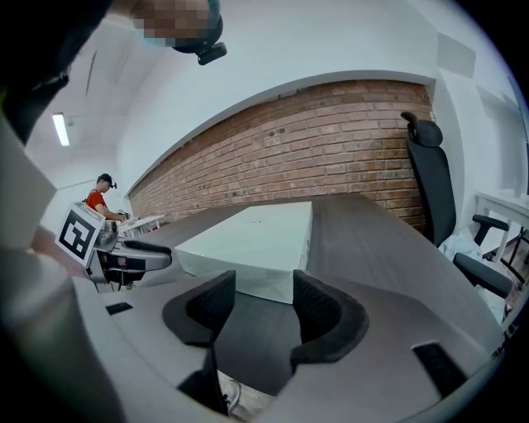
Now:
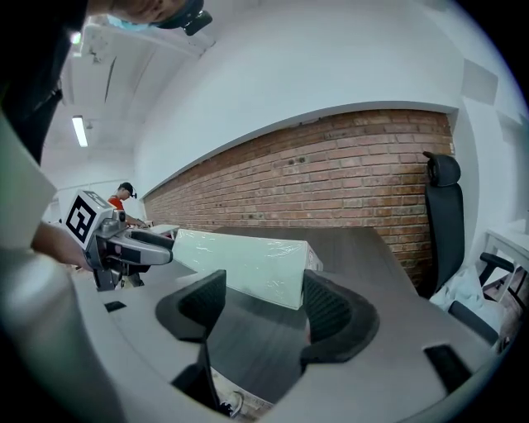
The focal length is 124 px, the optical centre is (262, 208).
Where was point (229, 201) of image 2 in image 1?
[212, 181]
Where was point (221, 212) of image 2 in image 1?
[205, 194]
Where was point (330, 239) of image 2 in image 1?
[314, 203]
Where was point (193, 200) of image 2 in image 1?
[177, 186]
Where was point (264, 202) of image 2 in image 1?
[246, 177]
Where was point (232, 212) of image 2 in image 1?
[216, 192]
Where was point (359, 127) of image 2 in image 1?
[337, 97]
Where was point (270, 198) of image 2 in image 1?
[253, 172]
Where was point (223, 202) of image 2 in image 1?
[206, 183]
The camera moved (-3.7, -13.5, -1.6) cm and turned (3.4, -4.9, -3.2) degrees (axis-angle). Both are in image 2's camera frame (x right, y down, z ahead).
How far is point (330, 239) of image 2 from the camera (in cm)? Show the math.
Match in image 1: (314, 203)
Lens distortion: too large to triangulate
Estimated depth ≈ 59.2 cm
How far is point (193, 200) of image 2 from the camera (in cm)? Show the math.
Match in image 1: (177, 186)
Lens distortion: too large to triangulate
Estimated depth ≈ 140.3 cm
